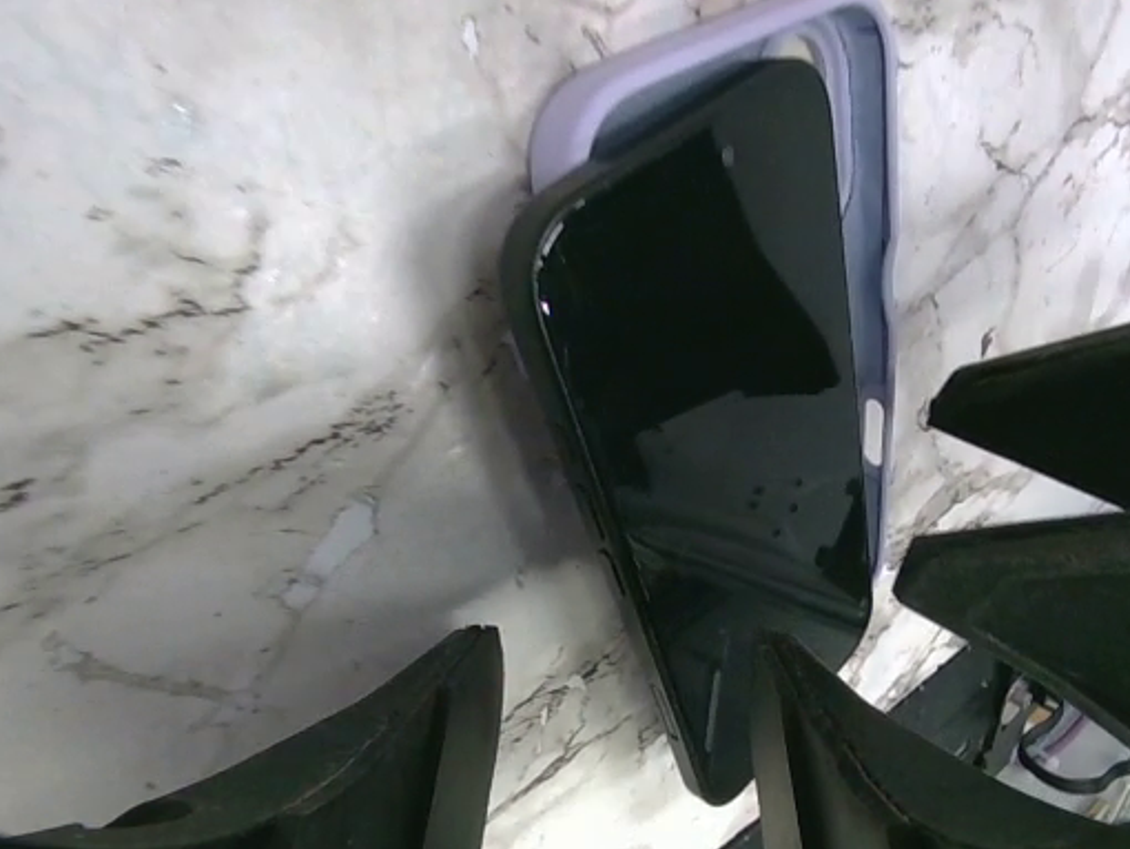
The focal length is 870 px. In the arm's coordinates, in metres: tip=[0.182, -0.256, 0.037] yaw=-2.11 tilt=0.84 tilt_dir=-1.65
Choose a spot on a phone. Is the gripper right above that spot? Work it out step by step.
Phone: at (672, 273)
Going straight down, the gripper lands at: (531, 591)
Gap right in the picture ~ 0.014 m
Gap up in the picture ~ 0.061 m
Picture right, in the arm's axes = (cos(yaw), sin(yaw)) = (cos(-2.11), sin(-2.11)) = (-0.513, -0.858)
Picture up, in the arm's axes = (-sin(yaw), cos(yaw)) = (0.858, -0.513)
Move = gap right * picture right + gap up * picture up = 0.014 * (-0.513, -0.858) + 0.061 * (0.858, -0.513) = (0.045, -0.043) m
Target = tip + move = (0.182, -0.256) + (0.045, -0.043) = (0.227, -0.299) m
Length of the move = sqrt(0.045**2 + (-0.043)**2) = 0.062 m
Lined up (within 0.02 m)? 0.062 >= 0.02, so no
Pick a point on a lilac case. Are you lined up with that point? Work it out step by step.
Lilac case: at (619, 96)
Going straight down, the gripper lands at: (531, 591)
Gap right in the picture ~ 0.014 m
Gap up in the picture ~ 0.084 m
Picture right, in the arm's axes = (cos(yaw), sin(yaw)) = (cos(-2.11), sin(-2.11)) = (-0.513, -0.858)
Picture up, in the arm's axes = (-sin(yaw), cos(yaw)) = (0.858, -0.513)
Move = gap right * picture right + gap up * picture up = 0.014 * (-0.513, -0.858) + 0.084 * (0.858, -0.513) = (0.065, -0.055) m
Target = tip + move = (0.182, -0.256) + (0.065, -0.055) = (0.247, -0.311) m
Length of the move = sqrt(0.065**2 + (-0.055)**2) = 0.085 m
Lined up (within 0.02 m)? 0.085 >= 0.02, so no
